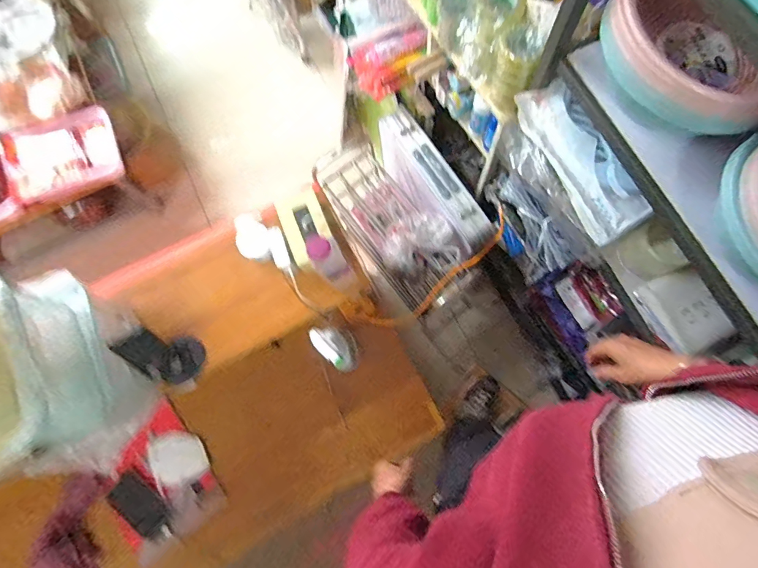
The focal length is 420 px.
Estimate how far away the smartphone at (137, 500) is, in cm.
92.0
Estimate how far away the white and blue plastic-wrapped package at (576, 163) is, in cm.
88.4
